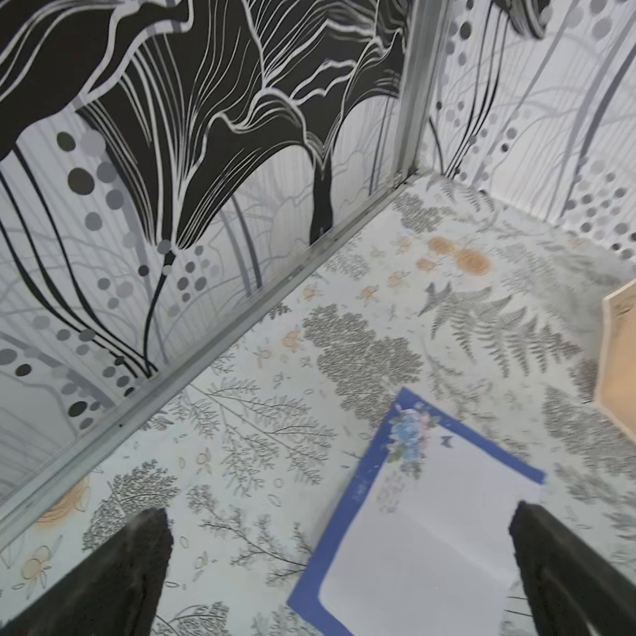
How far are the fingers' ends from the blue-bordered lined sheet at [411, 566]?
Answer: I'd put it at 0.182 metres.
